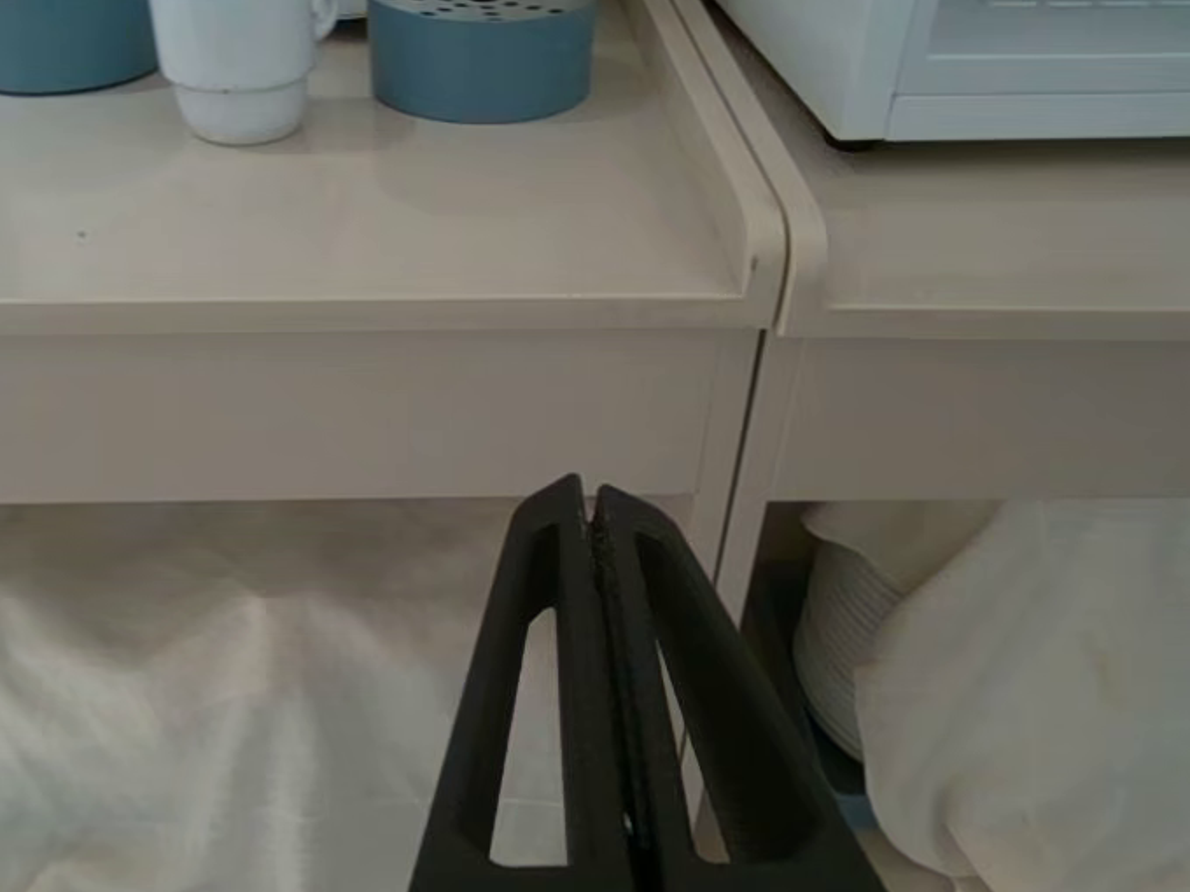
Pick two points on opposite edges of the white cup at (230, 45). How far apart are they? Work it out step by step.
Physical span: about 7.4 cm
Edges: (158, 51), (320, 39)
Span in the image = sqrt((320 - 158)^2 + (51 - 39)^2) = 162 px
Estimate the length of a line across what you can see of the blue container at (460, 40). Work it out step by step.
Physical span: about 11.0 cm
Edges: (370, 40), (592, 40)
Span in the image = 592 - 370 = 222 px
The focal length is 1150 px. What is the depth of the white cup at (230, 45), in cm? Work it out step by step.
Depth = focal length * physical span / span in the image = 1150 * 7.4 / 162 = 52.5 cm
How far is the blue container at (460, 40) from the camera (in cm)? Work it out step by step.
Depth = focal length * physical span / span in the image = 1150 * 11.0 / 222 = 57.0 cm
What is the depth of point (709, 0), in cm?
70.5
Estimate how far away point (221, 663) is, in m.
0.71
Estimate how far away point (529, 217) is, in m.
0.49
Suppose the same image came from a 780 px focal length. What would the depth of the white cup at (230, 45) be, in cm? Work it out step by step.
Depth = focal length * physical span / span in the image = 780 * 7.4 / 162 = 35.6 cm
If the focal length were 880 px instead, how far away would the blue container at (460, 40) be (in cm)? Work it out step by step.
Depth = focal length * physical span / span in the image = 880 * 11.0 / 222 = 43.6 cm
